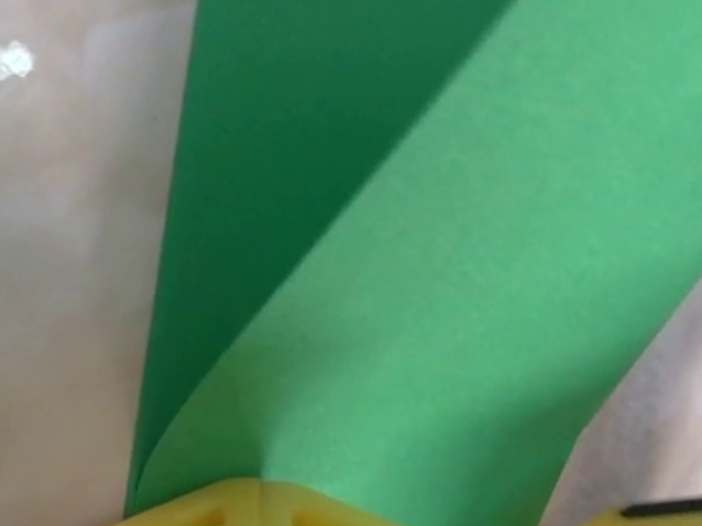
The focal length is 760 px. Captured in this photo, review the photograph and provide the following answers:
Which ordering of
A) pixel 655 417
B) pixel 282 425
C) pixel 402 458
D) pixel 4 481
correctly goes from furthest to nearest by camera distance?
pixel 655 417 > pixel 402 458 > pixel 282 425 > pixel 4 481

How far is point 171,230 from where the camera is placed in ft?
0.251

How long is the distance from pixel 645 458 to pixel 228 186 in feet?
0.523

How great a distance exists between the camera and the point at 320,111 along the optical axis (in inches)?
3.34

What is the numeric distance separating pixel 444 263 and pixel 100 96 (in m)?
0.054

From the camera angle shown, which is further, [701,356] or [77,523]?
[701,356]

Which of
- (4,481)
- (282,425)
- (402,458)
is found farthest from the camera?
(402,458)

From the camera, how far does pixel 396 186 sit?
0.095m

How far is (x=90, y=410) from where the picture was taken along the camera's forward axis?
74 mm

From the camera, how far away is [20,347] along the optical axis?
0.219ft

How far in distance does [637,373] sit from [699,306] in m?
0.034

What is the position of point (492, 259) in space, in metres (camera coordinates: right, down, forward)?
(0.020, -0.001, 0.113)

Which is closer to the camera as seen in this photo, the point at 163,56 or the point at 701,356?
the point at 163,56

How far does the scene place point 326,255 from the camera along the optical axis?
9.0cm

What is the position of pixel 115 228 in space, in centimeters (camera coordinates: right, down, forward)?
(-2.3, -0.3, 7.2)

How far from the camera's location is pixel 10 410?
0.068m

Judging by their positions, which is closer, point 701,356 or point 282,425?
point 282,425

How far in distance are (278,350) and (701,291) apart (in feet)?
0.489

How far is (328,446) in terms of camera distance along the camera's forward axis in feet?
0.324

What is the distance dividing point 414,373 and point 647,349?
9.5cm

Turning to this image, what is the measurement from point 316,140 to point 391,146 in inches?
0.46

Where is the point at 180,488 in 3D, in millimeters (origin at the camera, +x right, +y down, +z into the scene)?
(-19, 26, 84)

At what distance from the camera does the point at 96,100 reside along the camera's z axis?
67mm
